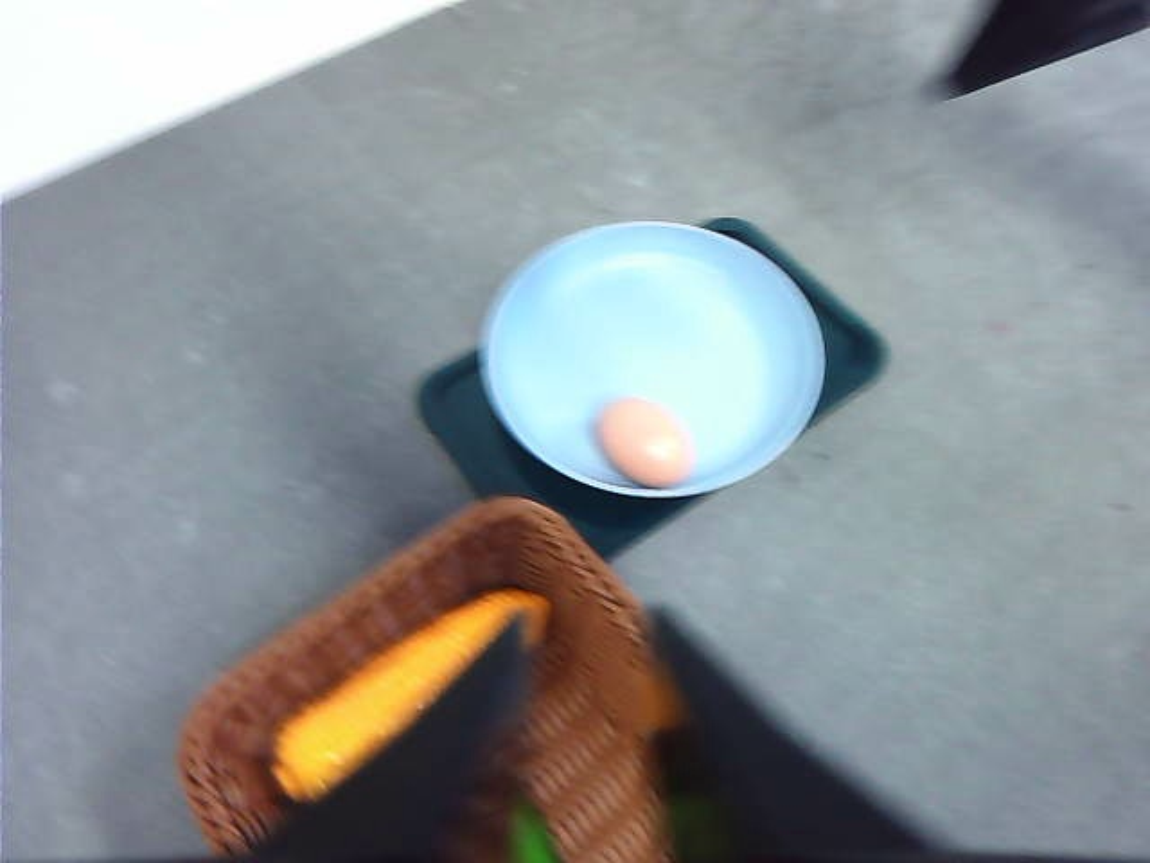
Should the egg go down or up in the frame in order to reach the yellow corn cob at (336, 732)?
Down.
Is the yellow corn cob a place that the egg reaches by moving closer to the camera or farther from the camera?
Closer.
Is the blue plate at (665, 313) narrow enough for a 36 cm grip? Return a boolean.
True
